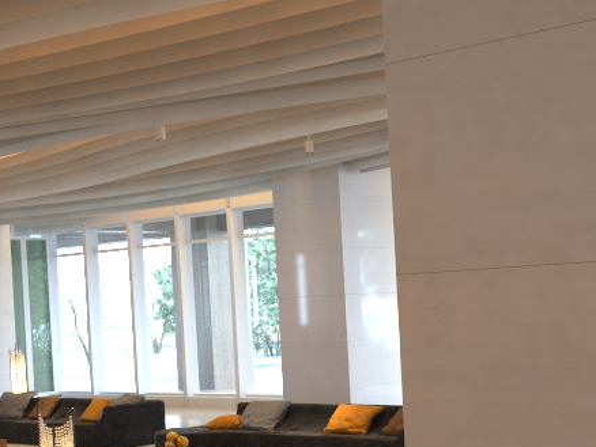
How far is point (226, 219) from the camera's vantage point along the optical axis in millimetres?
21447

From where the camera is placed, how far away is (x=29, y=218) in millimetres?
21844

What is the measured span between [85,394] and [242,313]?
469 cm

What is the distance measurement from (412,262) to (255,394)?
57.6 feet

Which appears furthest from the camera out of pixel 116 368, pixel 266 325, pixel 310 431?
pixel 116 368

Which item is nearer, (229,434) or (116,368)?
(229,434)

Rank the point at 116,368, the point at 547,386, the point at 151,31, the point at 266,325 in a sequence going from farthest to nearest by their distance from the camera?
the point at 116,368, the point at 266,325, the point at 151,31, the point at 547,386

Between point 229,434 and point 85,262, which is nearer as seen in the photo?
point 229,434

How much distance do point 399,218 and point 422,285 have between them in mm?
217

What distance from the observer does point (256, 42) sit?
8730 millimetres

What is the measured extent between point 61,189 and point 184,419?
15.5ft

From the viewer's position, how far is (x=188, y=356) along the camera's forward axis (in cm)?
2190

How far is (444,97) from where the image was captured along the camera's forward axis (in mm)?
3454

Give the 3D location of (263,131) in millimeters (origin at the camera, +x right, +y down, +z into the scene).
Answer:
(-353, -950, 12639)

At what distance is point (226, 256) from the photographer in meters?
21.4

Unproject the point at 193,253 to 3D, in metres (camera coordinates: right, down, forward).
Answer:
(-1.88, 0.55, 22.04)

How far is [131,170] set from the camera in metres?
15.3

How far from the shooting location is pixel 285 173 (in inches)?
634

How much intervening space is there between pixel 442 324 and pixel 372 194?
43.1ft

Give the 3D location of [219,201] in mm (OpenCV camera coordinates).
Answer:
(-1356, -368, 21251)

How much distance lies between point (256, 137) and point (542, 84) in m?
9.81

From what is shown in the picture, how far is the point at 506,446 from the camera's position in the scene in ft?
10.8

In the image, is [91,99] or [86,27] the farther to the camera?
[91,99]
